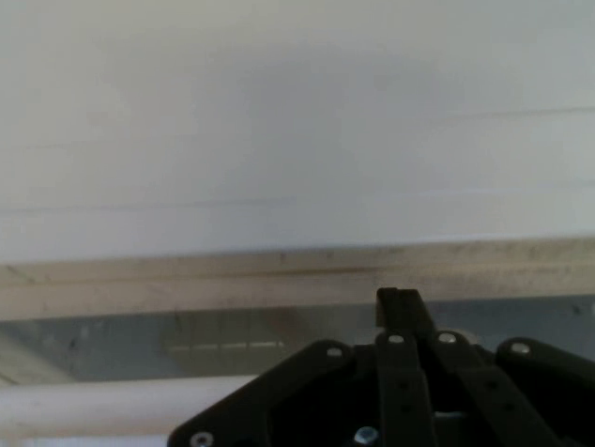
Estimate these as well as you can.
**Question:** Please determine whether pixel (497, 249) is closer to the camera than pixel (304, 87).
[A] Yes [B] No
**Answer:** A

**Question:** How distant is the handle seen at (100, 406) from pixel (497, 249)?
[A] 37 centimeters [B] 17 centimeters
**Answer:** B

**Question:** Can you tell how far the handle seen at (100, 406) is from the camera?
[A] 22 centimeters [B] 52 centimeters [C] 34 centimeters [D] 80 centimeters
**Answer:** A

